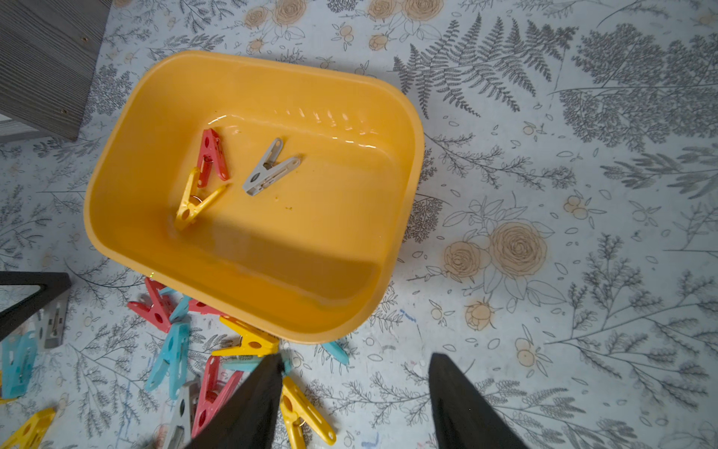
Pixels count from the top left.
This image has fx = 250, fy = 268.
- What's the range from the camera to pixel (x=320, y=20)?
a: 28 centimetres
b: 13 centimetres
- a
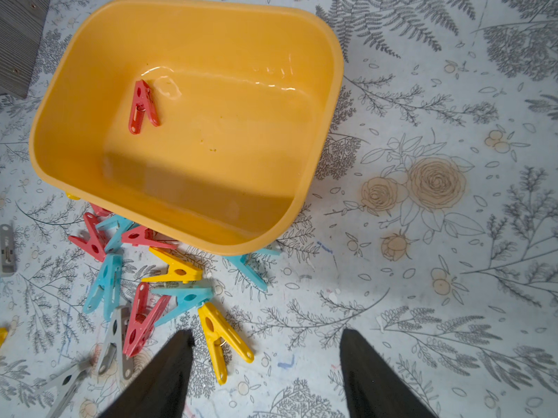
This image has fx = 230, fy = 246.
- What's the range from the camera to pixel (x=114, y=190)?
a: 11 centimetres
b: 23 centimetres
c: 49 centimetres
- b
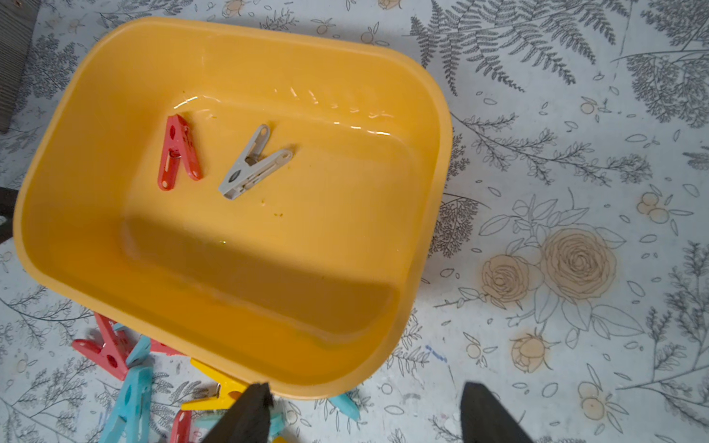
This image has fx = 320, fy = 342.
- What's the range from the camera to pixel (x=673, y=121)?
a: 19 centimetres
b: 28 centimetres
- a
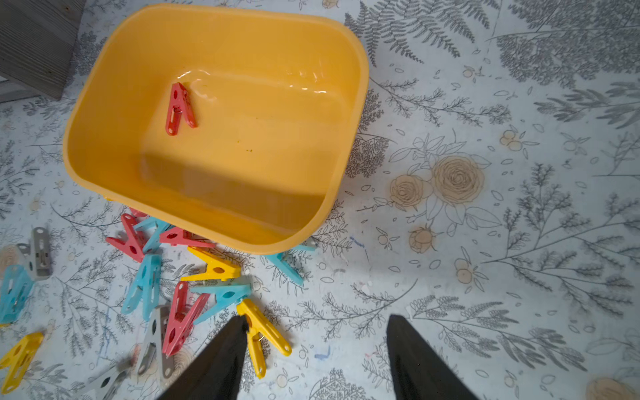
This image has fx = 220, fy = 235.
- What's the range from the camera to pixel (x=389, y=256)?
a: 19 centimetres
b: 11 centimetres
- a
